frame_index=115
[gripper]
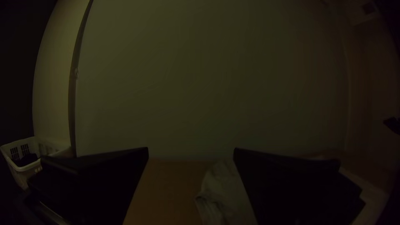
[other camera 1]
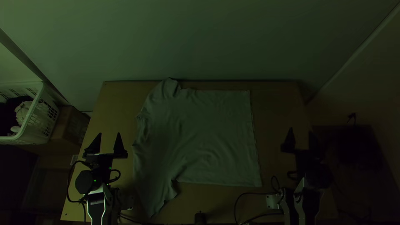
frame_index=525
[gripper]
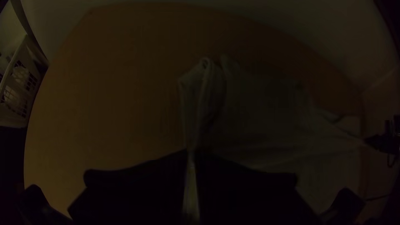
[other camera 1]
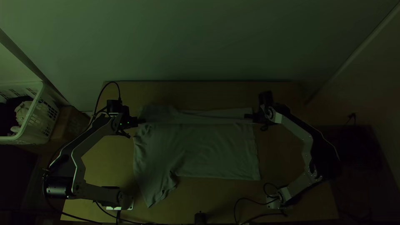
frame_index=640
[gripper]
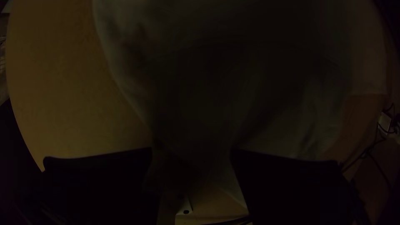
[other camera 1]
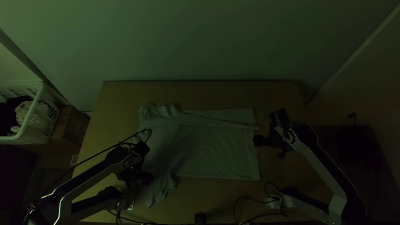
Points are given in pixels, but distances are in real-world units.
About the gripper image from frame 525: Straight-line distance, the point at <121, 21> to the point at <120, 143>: 25.0 centimeters.
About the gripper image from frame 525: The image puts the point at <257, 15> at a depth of 27.8 centimeters.
